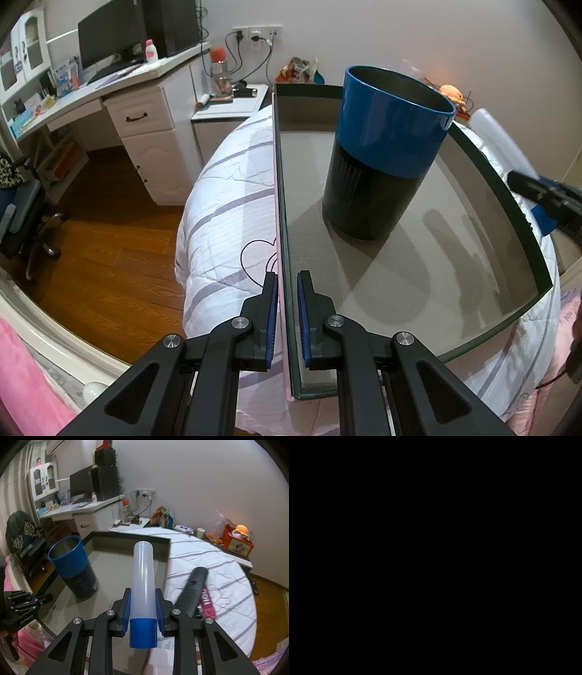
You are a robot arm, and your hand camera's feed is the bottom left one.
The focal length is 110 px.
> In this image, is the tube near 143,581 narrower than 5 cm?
Yes.
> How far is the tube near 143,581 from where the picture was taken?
The tube near 143,581 sits about 11.4 cm away.
